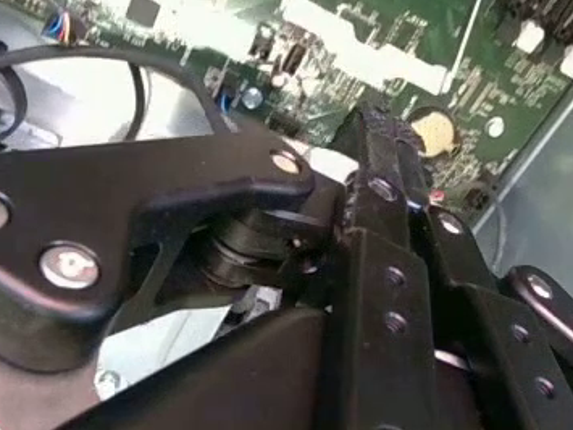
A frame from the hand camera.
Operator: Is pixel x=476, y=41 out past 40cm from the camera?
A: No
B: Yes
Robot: A
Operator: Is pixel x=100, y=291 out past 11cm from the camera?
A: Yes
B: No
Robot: B
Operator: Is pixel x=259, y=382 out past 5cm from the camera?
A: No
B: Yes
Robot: B
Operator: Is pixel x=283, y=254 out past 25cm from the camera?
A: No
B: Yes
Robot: A
